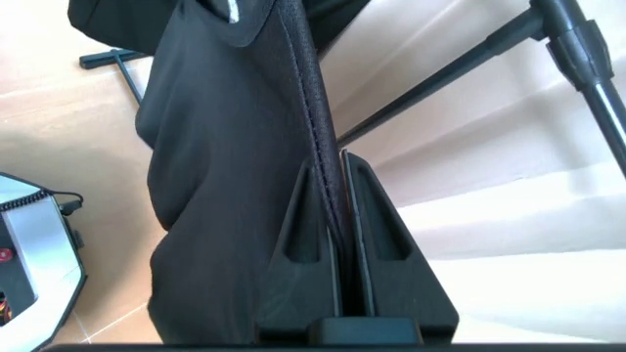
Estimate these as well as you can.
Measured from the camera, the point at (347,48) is 733 millimetres away.
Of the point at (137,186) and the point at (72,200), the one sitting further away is the point at (137,186).
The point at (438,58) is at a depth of 618 millimetres.
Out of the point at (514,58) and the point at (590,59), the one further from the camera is the point at (514,58).
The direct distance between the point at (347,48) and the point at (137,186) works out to 852 millimetres.
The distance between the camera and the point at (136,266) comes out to 1039 millimetres.
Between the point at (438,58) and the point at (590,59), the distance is 396 millimetres.
